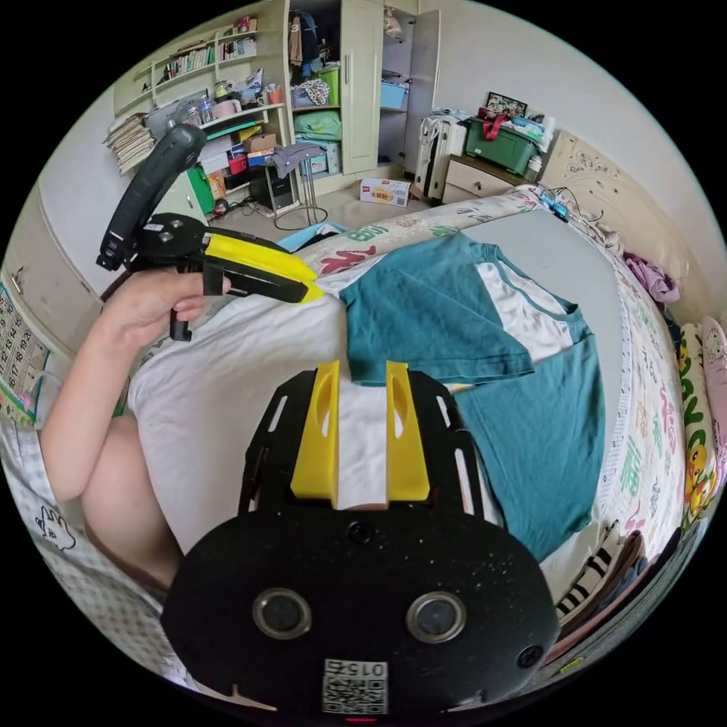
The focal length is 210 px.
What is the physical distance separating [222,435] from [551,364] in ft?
1.35

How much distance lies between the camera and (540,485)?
15.7cm

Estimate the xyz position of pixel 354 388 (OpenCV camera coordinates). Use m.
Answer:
(-0.009, 0.021, 0.208)

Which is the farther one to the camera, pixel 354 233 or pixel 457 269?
pixel 354 233

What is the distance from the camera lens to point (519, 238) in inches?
16.16

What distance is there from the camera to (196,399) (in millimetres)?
196

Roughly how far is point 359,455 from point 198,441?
17.0cm

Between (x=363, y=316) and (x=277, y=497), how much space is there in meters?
0.21

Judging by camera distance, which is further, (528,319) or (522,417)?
(528,319)

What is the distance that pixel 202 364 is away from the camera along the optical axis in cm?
21.8

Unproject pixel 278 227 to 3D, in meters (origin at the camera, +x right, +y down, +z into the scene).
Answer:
(-0.633, -1.033, 1.308)

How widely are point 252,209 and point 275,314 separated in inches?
82.17

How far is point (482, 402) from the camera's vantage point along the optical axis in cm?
20.2

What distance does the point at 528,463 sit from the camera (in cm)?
16.9

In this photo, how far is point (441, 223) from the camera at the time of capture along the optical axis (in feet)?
1.43

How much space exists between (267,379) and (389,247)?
31.6 centimetres

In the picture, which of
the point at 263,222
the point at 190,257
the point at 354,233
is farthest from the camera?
the point at 263,222

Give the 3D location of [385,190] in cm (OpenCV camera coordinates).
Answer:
(17.8, -141.4, 135.7)

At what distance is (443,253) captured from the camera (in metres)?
0.31

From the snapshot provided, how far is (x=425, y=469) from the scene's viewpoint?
0.06 m

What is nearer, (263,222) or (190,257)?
(190,257)

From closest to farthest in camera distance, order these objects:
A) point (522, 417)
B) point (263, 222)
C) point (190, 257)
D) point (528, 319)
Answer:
1. point (190, 257)
2. point (522, 417)
3. point (528, 319)
4. point (263, 222)

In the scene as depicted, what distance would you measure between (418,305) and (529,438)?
0.666 ft
